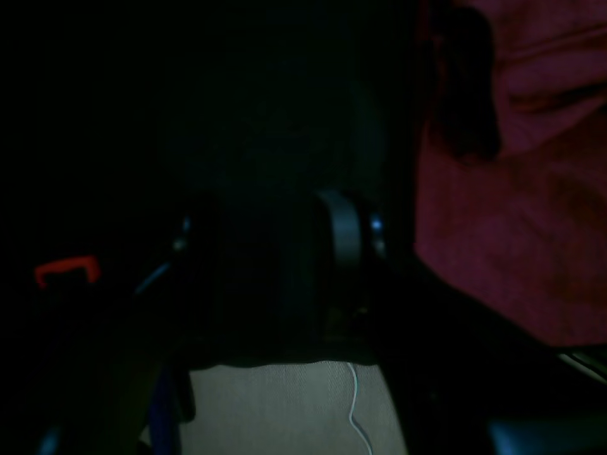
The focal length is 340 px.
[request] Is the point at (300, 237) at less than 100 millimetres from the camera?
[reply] No.
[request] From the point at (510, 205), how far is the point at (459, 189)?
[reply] About 24 millimetres.
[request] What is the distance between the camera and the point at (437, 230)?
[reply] About 167 millimetres.
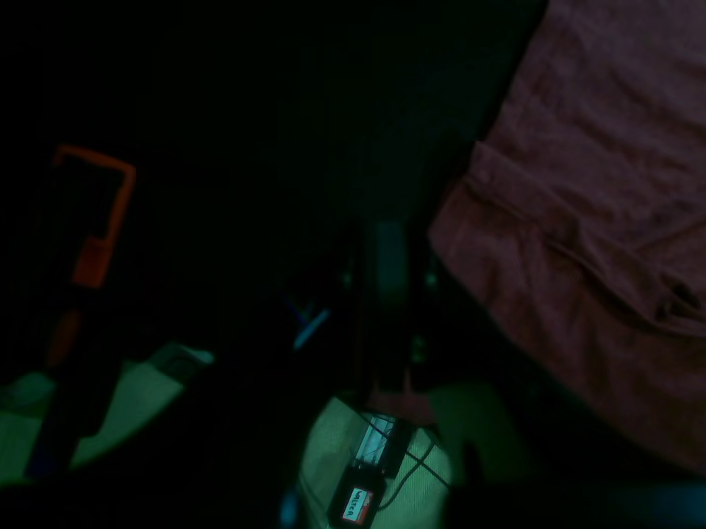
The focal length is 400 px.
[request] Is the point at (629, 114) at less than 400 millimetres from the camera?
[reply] Yes.
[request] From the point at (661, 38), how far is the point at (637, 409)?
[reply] About 231 millimetres.
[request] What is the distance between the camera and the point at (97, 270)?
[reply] About 177 millimetres.
